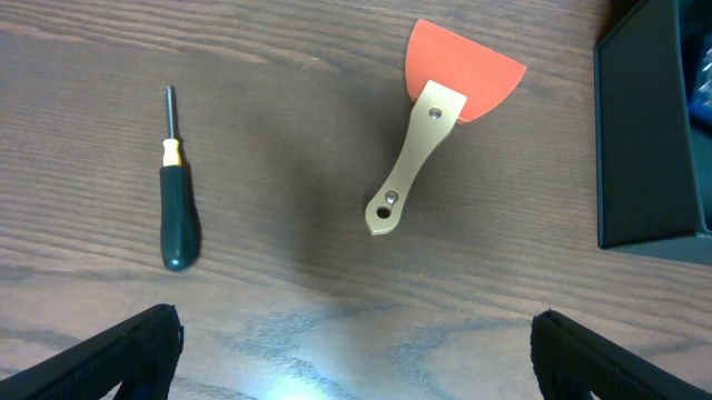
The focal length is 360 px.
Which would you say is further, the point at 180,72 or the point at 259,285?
the point at 180,72

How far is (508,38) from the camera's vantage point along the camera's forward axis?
0.315 metres

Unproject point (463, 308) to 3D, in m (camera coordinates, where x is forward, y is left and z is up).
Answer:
(0.256, -0.074, -0.077)

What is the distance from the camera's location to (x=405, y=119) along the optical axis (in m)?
0.293

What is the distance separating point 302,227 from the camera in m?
0.269

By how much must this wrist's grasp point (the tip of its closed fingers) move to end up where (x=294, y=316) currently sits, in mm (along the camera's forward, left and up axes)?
(158, 44, -48)

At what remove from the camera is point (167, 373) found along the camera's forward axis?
9.0cm

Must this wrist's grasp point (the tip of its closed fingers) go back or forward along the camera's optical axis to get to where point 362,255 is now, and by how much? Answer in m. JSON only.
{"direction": "forward", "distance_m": 0.170}

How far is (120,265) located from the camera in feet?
0.854

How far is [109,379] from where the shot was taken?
0.070 m

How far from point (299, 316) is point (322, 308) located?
0.054ft

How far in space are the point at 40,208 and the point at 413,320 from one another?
29.0 cm

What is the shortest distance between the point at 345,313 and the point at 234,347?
0.080 m

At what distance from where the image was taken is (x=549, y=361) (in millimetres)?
87

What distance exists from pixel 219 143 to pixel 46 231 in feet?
0.464

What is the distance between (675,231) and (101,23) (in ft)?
1.497

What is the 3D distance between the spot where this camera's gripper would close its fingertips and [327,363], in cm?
17.1

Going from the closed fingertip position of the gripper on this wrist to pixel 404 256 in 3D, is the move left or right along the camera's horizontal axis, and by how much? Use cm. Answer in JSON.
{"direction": "right", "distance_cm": 3.4}

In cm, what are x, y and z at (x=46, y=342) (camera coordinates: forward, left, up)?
(24.6, 21.5, -9.8)

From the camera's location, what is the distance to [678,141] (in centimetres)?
21.4

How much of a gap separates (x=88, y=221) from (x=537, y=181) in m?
0.344

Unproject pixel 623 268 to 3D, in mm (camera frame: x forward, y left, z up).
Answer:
(265, -196, -50)

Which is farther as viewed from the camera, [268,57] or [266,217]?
[268,57]

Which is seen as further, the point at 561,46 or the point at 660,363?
the point at 561,46

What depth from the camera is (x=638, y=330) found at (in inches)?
9.99
